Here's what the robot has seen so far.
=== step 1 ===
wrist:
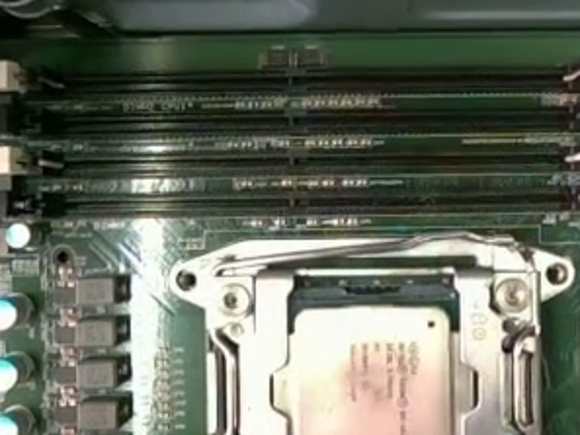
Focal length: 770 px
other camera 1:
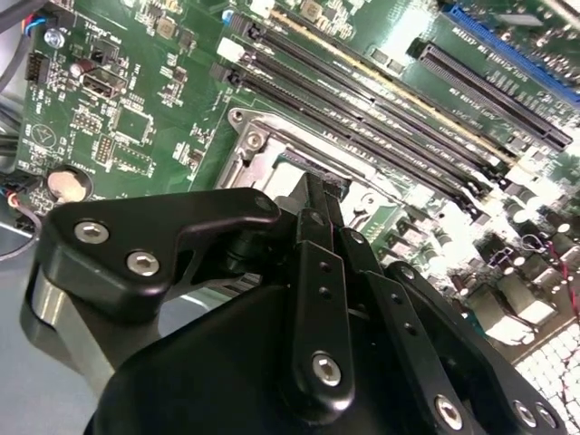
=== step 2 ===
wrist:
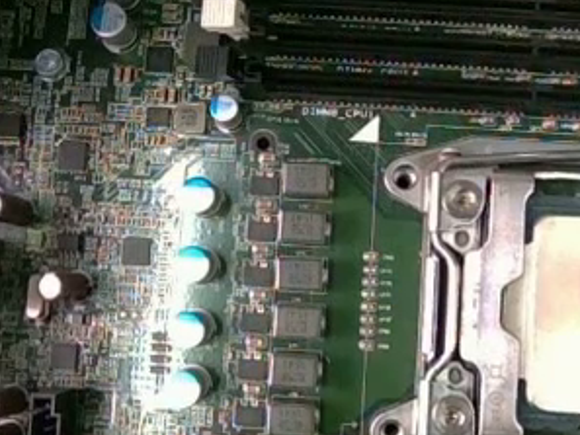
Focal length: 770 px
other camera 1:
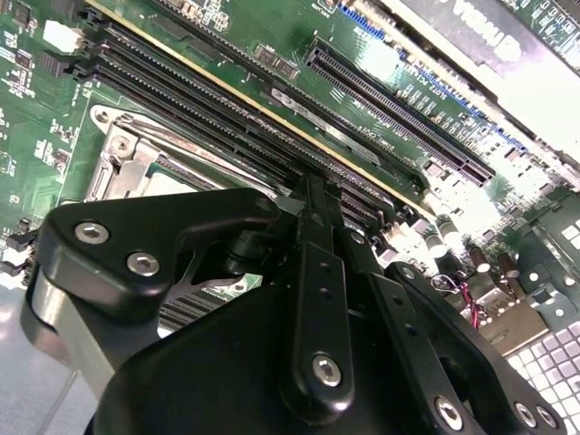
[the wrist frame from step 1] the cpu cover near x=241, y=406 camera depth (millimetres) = 193
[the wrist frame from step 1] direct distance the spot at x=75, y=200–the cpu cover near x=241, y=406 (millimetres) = 67
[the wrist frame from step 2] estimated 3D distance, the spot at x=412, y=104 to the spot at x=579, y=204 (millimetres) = 43
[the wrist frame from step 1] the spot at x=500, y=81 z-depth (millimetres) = 192
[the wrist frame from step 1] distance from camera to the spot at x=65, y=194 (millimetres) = 201
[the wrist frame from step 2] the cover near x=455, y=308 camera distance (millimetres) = 163
